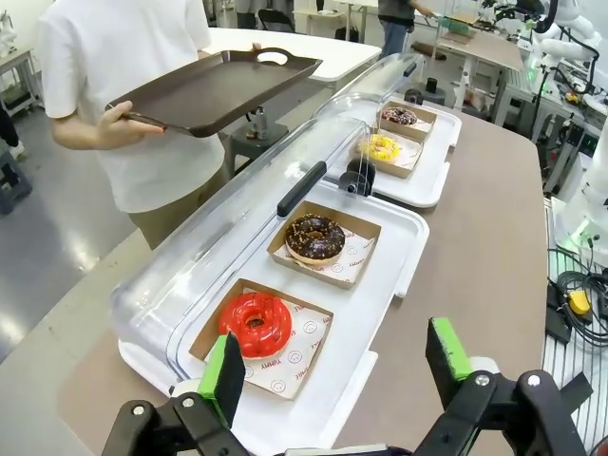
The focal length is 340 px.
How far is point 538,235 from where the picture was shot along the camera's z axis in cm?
59.4

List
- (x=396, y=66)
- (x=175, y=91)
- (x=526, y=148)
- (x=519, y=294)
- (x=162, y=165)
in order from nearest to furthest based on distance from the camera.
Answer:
(x=519, y=294) → (x=175, y=91) → (x=396, y=66) → (x=162, y=165) → (x=526, y=148)

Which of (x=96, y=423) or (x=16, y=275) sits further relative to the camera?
(x=16, y=275)

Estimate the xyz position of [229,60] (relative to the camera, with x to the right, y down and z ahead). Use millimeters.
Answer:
(-166, -388, 697)

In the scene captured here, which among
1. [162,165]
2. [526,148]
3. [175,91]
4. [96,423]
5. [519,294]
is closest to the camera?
[96,423]

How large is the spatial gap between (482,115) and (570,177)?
2.505ft

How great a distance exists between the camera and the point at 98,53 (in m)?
0.512

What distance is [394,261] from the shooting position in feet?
1.746

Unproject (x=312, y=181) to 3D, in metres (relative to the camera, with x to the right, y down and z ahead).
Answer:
(0.009, -0.053, 0.352)

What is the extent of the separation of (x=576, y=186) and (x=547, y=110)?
50.0 centimetres

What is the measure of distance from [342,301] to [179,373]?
271 mm

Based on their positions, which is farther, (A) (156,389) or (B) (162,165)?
(B) (162,165)

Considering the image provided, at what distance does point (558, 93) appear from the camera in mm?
1686

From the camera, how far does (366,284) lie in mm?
501

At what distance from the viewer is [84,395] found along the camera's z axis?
0.362 m

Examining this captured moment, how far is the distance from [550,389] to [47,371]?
169.0 centimetres

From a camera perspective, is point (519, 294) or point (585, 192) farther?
point (585, 192)

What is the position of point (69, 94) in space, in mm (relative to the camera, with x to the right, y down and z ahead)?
(-455, -270, 525)

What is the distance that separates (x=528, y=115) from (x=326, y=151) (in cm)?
265.0

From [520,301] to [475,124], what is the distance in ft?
2.038

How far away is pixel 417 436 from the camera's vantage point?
1.150 ft

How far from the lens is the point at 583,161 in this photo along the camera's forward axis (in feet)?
5.215

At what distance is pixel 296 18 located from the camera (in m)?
3.465
